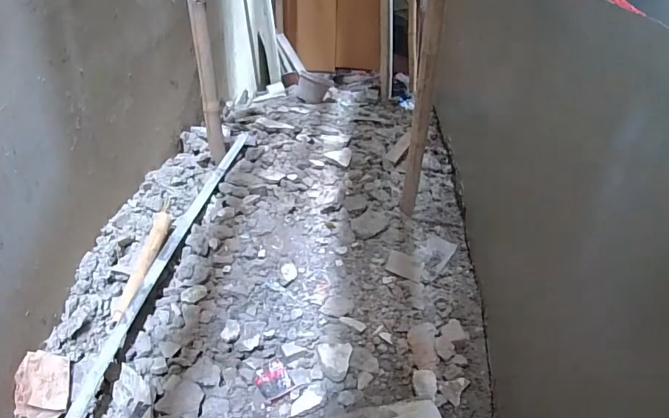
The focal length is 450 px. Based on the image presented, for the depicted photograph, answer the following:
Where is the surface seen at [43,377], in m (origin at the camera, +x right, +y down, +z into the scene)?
(-0.747, 0.403, 0.925)

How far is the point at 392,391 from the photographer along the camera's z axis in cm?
116.1

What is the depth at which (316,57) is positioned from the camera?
3.835 metres

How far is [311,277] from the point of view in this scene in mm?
1454

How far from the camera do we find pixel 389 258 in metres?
1.601

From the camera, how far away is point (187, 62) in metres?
1.994

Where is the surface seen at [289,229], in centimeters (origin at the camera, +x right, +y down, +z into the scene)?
(-16.1, 7.4, 161.5)

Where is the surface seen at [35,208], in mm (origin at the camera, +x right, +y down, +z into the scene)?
(-779, -39, 1012)

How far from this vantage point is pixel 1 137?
86.4 cm

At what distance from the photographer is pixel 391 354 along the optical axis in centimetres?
126.4

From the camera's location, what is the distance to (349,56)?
3.998 meters

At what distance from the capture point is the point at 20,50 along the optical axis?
2.965 feet
